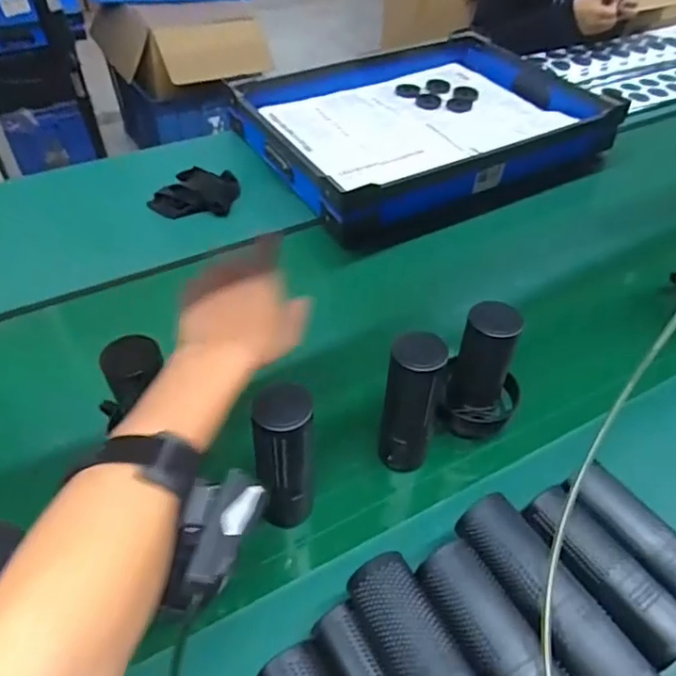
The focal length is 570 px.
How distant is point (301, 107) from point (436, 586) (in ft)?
3.29

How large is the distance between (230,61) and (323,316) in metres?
1.71

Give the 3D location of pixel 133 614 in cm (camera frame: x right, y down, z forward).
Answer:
(-9.7, 13.1, 27.0)

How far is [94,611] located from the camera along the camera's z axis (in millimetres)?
245

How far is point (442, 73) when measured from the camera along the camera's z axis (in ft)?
4.24

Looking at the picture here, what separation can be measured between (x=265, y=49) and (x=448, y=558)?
2.21 meters

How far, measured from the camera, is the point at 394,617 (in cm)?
43.8

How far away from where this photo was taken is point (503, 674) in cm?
40.6

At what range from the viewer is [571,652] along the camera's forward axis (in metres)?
0.42

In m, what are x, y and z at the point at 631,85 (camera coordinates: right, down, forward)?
(0.676, -0.583, 1.310)

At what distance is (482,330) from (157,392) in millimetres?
333

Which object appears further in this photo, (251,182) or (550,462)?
(251,182)

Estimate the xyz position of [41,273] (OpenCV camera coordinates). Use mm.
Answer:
(-605, -132, 1161)

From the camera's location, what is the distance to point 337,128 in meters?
1.13

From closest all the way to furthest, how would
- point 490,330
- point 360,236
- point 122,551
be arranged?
point 122,551
point 490,330
point 360,236

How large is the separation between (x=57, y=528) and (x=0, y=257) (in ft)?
3.37

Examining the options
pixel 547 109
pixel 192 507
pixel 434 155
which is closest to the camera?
pixel 192 507

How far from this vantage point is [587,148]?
1024 millimetres

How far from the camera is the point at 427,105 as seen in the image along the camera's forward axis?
121.4cm

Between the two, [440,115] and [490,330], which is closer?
[490,330]

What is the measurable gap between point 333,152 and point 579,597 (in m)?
0.85

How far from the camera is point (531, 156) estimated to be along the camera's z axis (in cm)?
98.1

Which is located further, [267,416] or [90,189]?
[90,189]
